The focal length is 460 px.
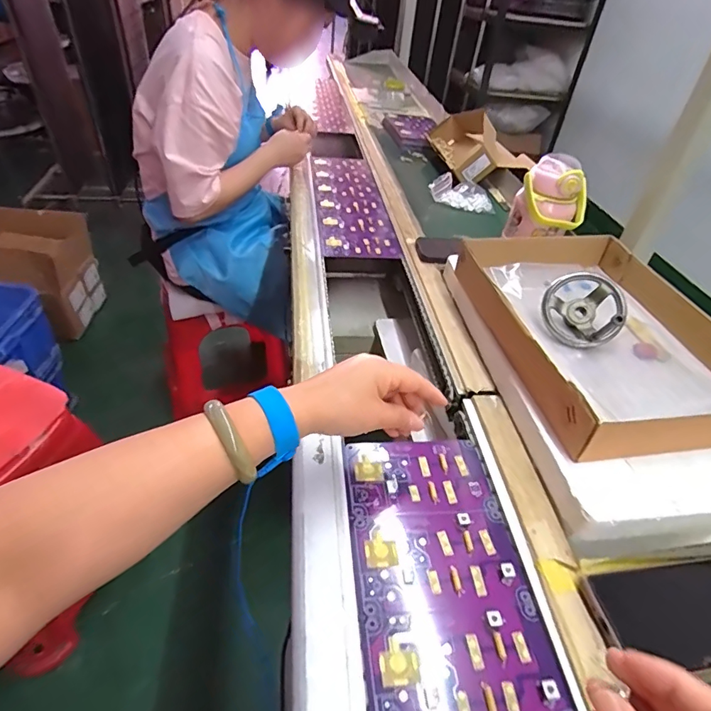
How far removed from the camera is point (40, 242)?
5.584ft

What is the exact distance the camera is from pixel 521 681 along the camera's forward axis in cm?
33.1

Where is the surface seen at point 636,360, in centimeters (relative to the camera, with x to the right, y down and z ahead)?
(34.1, 0.6, 55.6)

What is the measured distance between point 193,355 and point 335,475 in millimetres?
909

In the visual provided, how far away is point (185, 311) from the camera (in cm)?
116.9

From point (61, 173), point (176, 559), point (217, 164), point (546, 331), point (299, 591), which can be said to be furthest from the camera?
point (61, 173)

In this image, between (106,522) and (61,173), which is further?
(61,173)

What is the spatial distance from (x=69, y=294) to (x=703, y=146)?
1.853m

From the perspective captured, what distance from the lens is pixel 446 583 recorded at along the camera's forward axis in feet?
1.246

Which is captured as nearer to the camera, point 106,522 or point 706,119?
point 106,522

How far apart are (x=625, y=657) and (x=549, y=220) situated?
66.7 cm

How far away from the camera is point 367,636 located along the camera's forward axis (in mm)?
344

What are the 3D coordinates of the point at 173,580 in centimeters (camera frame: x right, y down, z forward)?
(-41.9, 51.8, 105.6)

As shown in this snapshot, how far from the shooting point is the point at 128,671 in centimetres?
95.7

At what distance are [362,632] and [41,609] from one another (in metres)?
0.214

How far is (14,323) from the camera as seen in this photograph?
45.39 inches

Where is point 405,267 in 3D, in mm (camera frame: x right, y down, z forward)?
(84, -147, 767)

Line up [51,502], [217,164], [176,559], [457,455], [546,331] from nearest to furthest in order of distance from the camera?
[51,502]
[457,455]
[546,331]
[217,164]
[176,559]

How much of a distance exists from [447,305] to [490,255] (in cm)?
9.4

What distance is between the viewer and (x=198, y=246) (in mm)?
1038

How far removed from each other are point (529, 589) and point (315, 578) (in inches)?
7.00

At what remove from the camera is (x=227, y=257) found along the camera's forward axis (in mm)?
1034
